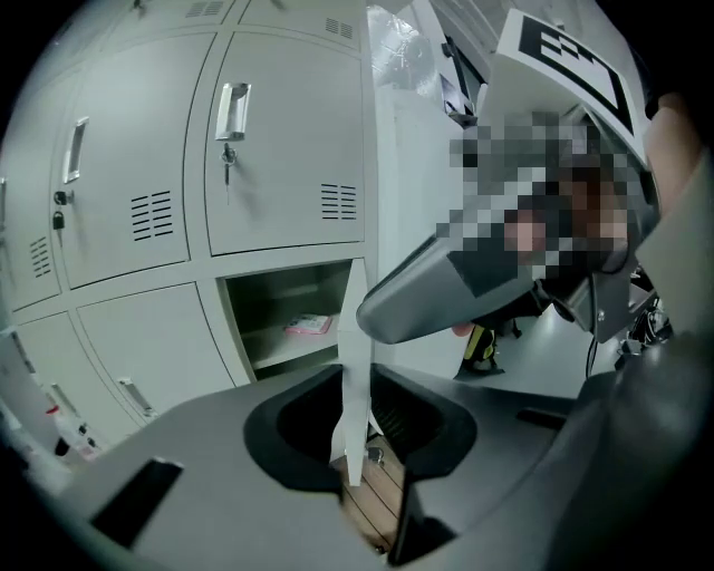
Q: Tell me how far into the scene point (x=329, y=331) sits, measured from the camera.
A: 465 mm
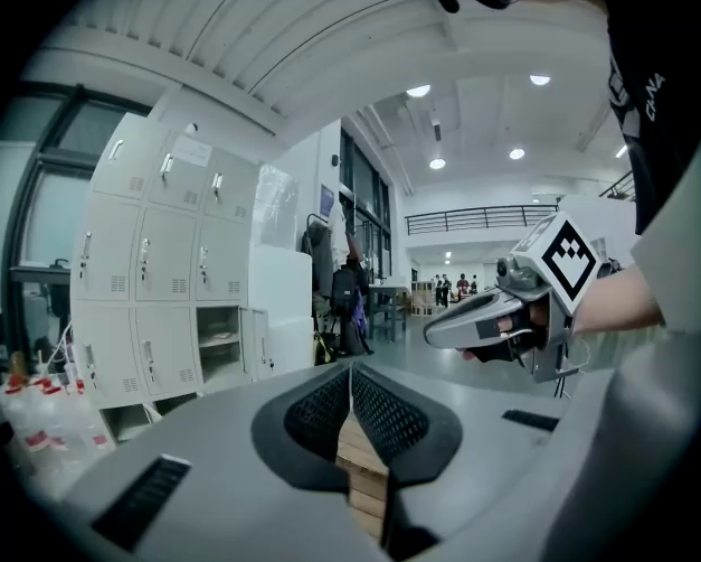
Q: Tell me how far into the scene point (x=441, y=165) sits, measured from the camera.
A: 4987 mm
